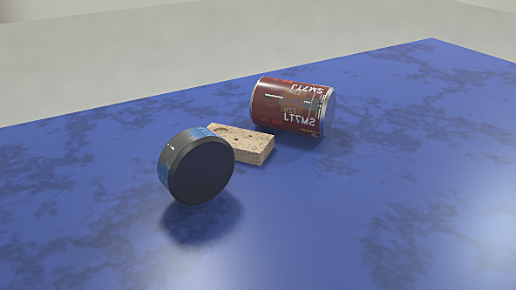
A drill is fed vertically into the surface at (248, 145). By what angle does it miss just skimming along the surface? 90°
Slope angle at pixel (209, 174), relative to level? 90°
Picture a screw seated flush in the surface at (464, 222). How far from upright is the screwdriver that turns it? 0°
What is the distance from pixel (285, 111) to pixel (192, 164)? 19.3 centimetres
